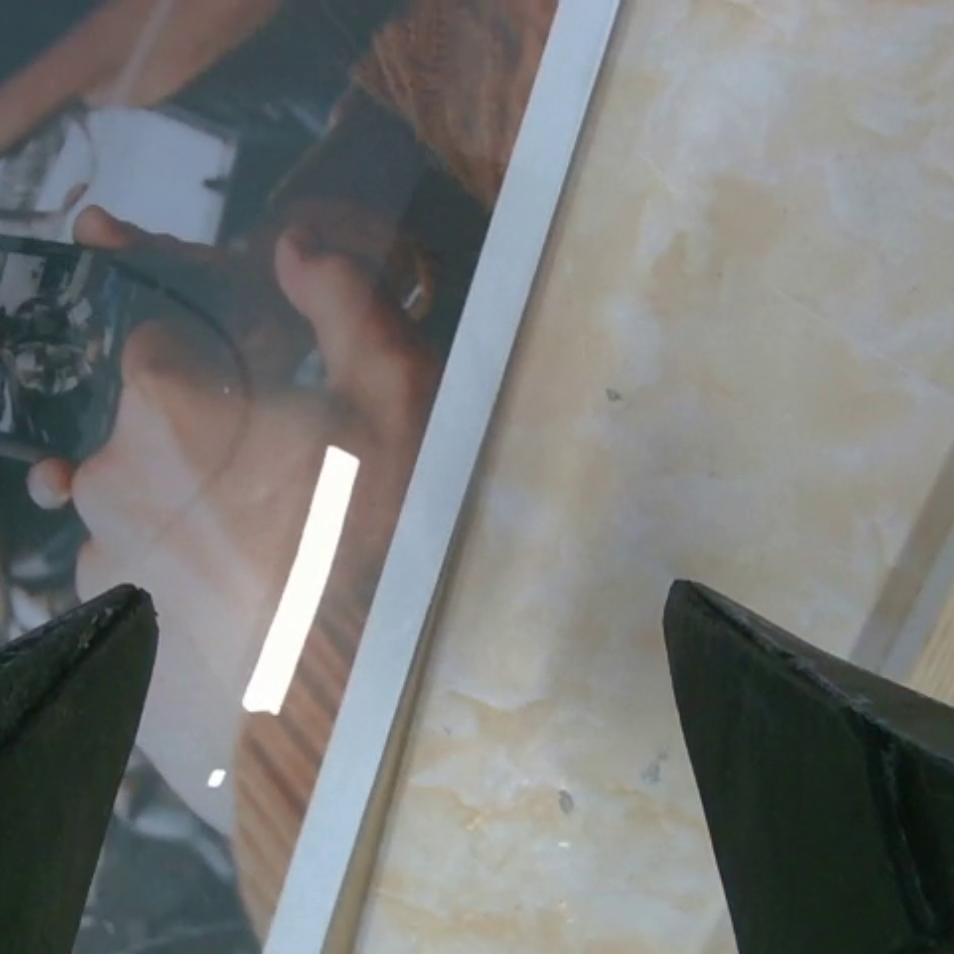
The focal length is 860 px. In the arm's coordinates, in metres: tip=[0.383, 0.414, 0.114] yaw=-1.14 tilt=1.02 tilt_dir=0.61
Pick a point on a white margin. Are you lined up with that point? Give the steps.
White margin: at (450, 477)
Where the gripper would land if it went straight down: (508, 597)
Error right in the picture ≈ -0.015 m
Error up in the picture ≈ 0.032 m
Picture right, in the arm's axes = (cos(yaw), sin(yaw)) = (cos(-1.14), sin(-1.14)) = (0.418, -0.909)
Picture up, in the arm's axes = (-sin(yaw), cos(yaw)) = (0.909, 0.418)
Move = error right × picture right + error up × picture up = -0.015 × (0.418, -0.909) + 0.032 × (0.909, 0.418) = (0.023, 0.027) m
New position = tip + move = (0.383, 0.414) + (0.023, 0.027) = (0.406, 0.441) m
Length of the move = √(0.023² + 0.027²) = 0.035 m
Lined up (within 0.02 m)? 0.035 ≥ 0.02, so no
